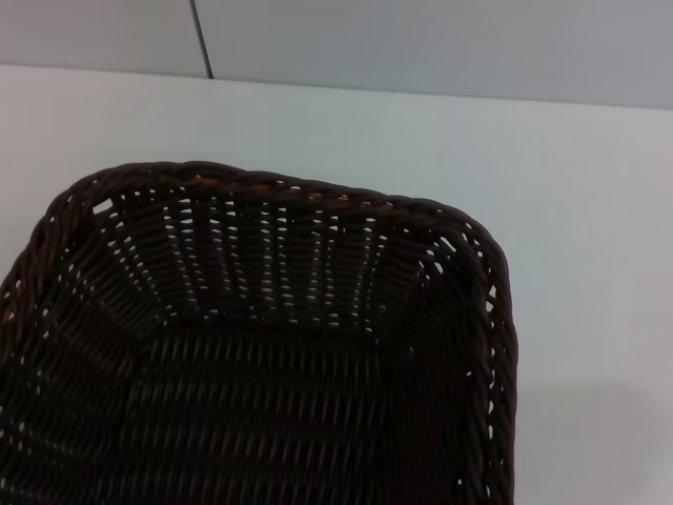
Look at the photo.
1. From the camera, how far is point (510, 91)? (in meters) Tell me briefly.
The camera is separated from point (510, 91) by 0.449 m.
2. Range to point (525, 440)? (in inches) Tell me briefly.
The camera is separated from point (525, 440) by 13.2 in.
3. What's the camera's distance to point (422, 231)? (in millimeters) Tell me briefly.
Point (422, 231) has a depth from the camera of 288 mm.
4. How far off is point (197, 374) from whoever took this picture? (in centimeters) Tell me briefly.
Point (197, 374) lies at roughly 34.7 cm from the camera.
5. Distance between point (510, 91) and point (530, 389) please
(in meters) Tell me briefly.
Between point (510, 91) and point (530, 389), the distance is 0.214 m.
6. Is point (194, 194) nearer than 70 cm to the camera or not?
yes
